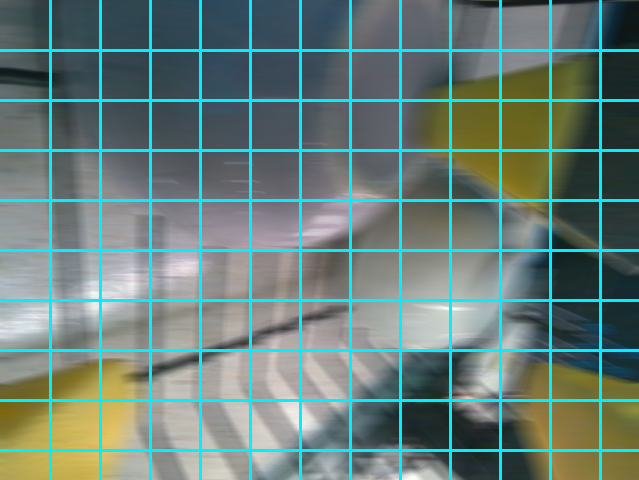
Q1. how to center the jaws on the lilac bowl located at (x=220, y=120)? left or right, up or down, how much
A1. Left: 2.2 cm / up: 5.8 cm.

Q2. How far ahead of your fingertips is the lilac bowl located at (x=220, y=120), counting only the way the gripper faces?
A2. 1.6 cm.

